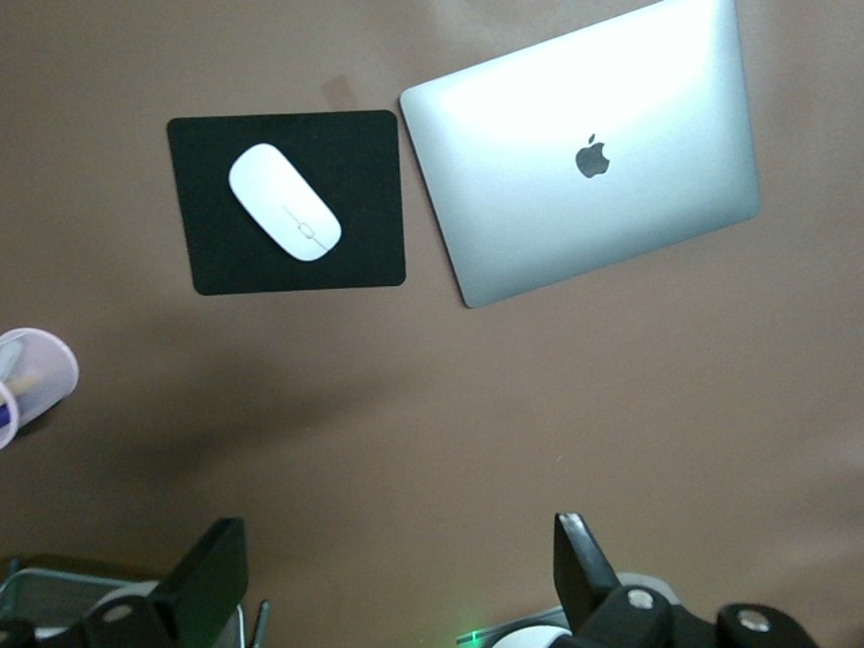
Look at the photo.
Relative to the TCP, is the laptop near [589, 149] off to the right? yes
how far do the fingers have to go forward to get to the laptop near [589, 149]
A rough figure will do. Around 0.33 m to go.
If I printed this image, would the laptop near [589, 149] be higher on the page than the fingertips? Yes.
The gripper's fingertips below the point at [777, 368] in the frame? Yes.
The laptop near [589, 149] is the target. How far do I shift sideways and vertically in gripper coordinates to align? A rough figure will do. Go 0.15 m to the right and 0.20 m up.
